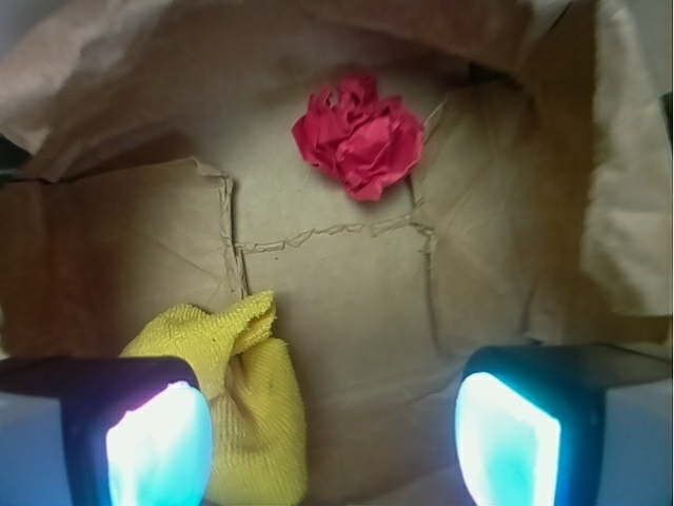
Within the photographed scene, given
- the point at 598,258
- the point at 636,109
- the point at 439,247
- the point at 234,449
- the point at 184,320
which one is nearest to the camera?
the point at 636,109

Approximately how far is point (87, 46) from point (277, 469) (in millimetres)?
150

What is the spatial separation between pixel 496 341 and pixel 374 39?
0.172 metres

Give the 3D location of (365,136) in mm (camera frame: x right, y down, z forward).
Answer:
(19, -52, 146)

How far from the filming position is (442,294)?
193 millimetres

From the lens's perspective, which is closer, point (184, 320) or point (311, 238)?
point (184, 320)

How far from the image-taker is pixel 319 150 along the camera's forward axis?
15.8 centimetres

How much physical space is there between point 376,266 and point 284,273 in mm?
51

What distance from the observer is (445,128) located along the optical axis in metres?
0.181

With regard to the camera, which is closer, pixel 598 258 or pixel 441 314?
pixel 598 258

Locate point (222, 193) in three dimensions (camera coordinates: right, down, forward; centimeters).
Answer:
(-5.2, -3.4, 18.4)

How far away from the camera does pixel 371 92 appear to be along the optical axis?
165 mm

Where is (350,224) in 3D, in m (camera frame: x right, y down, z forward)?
(0.016, -0.019, 0.190)

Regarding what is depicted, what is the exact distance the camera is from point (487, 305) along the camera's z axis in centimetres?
19.3

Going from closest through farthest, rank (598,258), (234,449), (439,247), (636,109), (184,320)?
(636,109) → (598,258) → (234,449) → (184,320) → (439,247)

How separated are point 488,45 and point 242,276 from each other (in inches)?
5.94

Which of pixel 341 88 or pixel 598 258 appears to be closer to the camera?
pixel 598 258

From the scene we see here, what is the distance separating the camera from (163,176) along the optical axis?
0.597ft

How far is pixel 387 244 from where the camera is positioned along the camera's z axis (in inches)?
7.52

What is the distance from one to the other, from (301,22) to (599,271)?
0.148 m

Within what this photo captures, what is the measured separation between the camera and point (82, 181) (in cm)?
18.1

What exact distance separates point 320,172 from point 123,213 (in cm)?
11.0

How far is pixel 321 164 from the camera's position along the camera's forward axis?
0.531 feet
